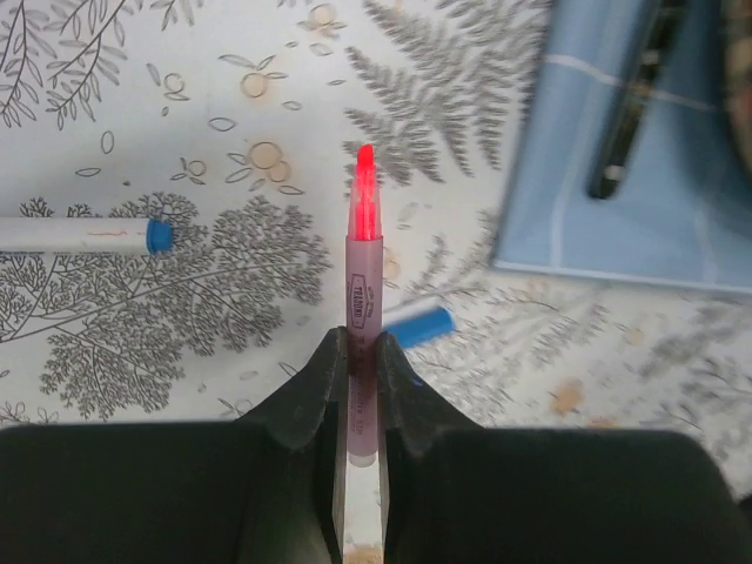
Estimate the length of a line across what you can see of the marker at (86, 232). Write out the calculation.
Physical size ~ 1.2 cm
Edge pixels: (86, 217), (86, 253)
Size in pixels = 253 - 217 = 36 px
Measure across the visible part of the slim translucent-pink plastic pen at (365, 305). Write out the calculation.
Physical size ~ 1.0 cm
Edge pixels: (347, 305), (381, 305)
Size in pixels = 381 - 347 = 34 px
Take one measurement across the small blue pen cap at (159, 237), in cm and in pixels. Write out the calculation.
Physical size ~ 1.0 cm
Edge pixels: (159, 221), (159, 250)
Size in pixels = 250 - 221 = 29 px
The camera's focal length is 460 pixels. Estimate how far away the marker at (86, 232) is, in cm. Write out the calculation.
Distance from the camera = focal length * physical size / size in pixels = 460 * 1.2 / 36 = 15.3 cm
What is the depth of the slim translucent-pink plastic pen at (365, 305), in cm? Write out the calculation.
Distance from the camera = focal length * physical size / size in pixels = 460 * 1.0 / 34 = 13.5 cm
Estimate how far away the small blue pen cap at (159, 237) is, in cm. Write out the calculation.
Distance from the camera = focal length * physical size / size in pixels = 460 * 1.0 / 29 = 15.9 cm
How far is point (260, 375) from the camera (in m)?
0.196
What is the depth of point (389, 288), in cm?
19.8
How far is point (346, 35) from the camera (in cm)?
16.3
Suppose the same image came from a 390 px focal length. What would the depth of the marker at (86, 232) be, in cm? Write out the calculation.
Distance from the camera = focal length * physical size / size in pixels = 390 * 1.2 / 36 = 13.0 cm
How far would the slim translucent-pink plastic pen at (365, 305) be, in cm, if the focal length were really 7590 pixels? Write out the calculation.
Distance from the camera = focal length * physical size / size in pixels = 7590 * 1.0 / 34 = 223.2 cm
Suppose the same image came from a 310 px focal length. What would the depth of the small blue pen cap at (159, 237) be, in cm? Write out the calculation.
Distance from the camera = focal length * physical size / size in pixels = 310 * 1.0 / 29 = 10.7 cm
